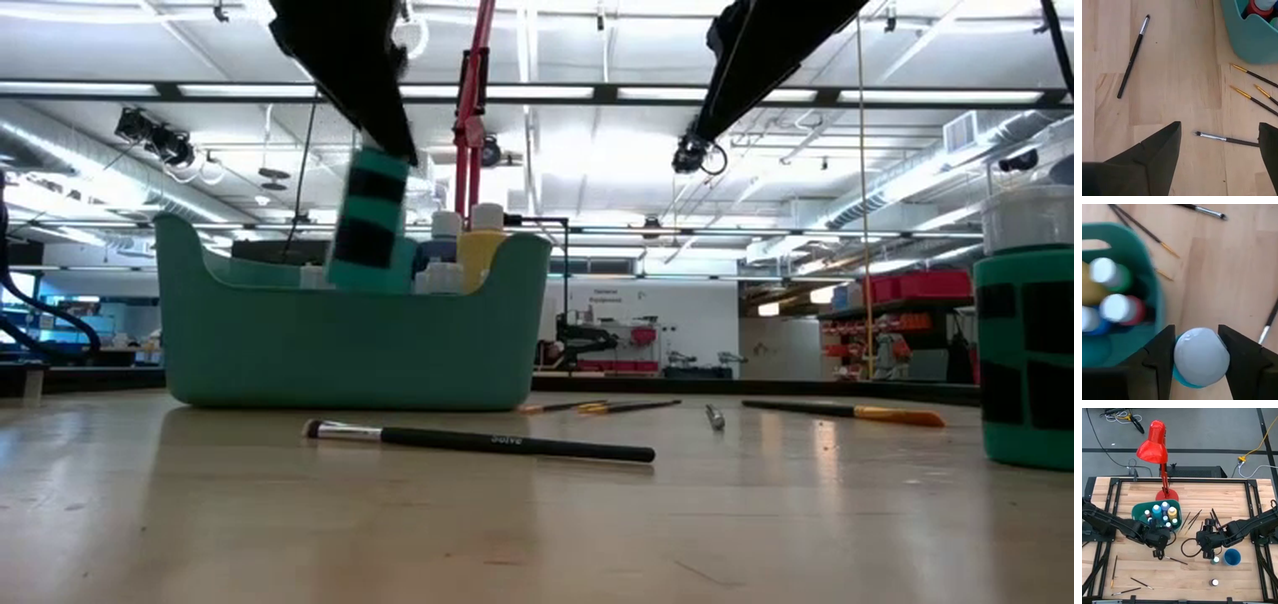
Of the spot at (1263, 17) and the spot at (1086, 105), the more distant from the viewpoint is the spot at (1086, 105).
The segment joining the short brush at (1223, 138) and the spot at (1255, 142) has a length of 2.2 inches.
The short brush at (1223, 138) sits 10.4 inches from the camera.
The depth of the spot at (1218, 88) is 11.1 inches.
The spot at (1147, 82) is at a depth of 10.9 inches.
